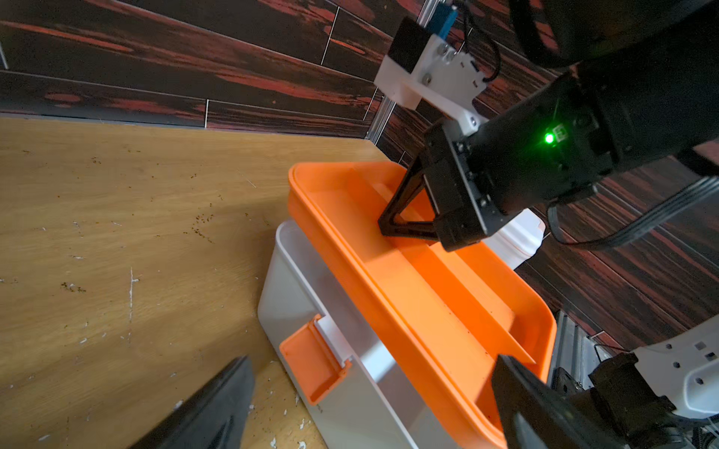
[request] How should I move, left or right, to get my gripper in line with the orange divided tray @ 448,307?
[reply] Right.
[request] How far does the hand have to reach forward to get level with the orange divided tray @ 448,307 in cm?
[reply] ~9.9 centimetres.
